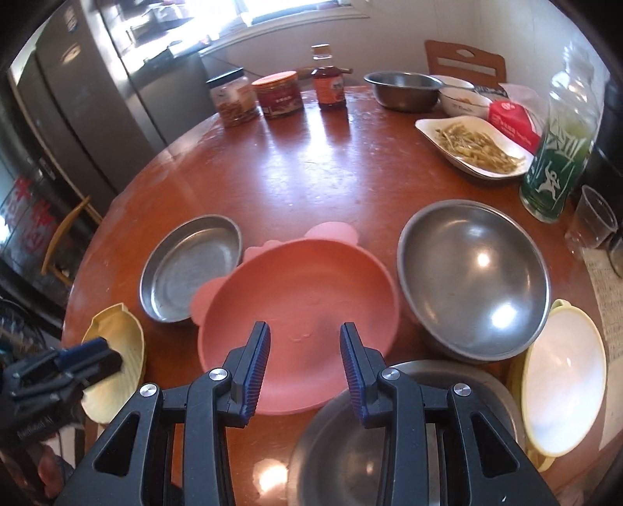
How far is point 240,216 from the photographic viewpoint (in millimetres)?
287

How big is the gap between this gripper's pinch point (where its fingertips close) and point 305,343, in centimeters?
5.6

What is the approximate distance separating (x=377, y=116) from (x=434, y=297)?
1.272 feet

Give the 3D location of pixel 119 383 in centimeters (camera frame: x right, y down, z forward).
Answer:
(-20.7, 13.0, 17.9)

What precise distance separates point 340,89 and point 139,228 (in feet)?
1.524

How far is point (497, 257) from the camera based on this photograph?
139mm

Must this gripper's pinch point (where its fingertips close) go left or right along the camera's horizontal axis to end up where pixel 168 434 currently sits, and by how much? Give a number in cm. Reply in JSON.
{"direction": "left", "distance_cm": 5.0}

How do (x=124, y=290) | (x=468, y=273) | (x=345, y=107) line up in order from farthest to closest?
(x=345, y=107) → (x=124, y=290) → (x=468, y=273)

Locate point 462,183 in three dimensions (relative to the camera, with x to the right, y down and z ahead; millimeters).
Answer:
(195, -104, 244)

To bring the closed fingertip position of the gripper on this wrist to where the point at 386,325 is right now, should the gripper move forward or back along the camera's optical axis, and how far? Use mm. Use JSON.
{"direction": "forward", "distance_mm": 23}

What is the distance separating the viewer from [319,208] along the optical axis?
0.869ft

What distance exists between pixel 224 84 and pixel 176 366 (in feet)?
1.815

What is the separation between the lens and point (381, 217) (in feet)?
0.784

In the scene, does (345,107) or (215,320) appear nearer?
(215,320)

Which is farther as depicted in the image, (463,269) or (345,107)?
(345,107)

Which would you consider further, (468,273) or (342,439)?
(468,273)

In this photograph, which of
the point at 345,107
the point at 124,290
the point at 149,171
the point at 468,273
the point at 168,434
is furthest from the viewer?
the point at 149,171

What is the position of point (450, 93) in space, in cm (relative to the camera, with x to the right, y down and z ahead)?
(28.5, -34.4, 32.1)

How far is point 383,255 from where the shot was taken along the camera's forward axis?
0.213m

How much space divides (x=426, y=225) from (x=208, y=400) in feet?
0.536

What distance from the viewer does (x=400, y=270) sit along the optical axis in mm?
132

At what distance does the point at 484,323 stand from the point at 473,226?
0.238ft

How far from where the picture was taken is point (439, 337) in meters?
0.106

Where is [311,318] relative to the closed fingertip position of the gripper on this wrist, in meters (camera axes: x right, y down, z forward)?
(0.002, 0.006, 0.062)

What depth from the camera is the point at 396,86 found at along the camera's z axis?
1.050 ft

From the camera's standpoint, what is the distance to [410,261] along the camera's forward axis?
0.145 m

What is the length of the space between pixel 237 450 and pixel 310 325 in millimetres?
122
